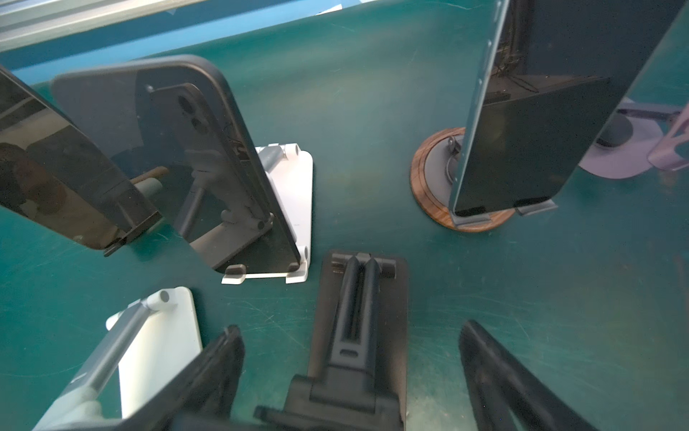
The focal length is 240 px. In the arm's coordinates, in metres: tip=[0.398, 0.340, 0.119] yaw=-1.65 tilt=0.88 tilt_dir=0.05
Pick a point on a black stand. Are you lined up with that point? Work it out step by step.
Black stand: at (360, 284)
Spot straight below the gripper: (354, 329)
Gap right in the picture ≈ 0.001 m
Gap up in the picture ≈ 0.023 m
Picture right, in the arm's axes = (cos(yaw), sin(yaw)) = (cos(-1.65), sin(-1.65)) = (-0.079, -0.997)
Picture up, in the arm's axes = (-sin(yaw), cos(yaw)) = (0.997, -0.079)
Move = gap right × picture right + gap up × picture up = 0.001 × (-0.079, -0.997) + 0.023 × (0.997, -0.079) = (0.023, -0.003) m
Goal = tip + move = (0.398, 0.340) + (0.023, -0.003) = (0.421, 0.337) m
Distance to move = √(0.023² + (-0.003)²) = 0.023 m
Lined up (within 0.02 m)? 0.023 ≥ 0.02, so no
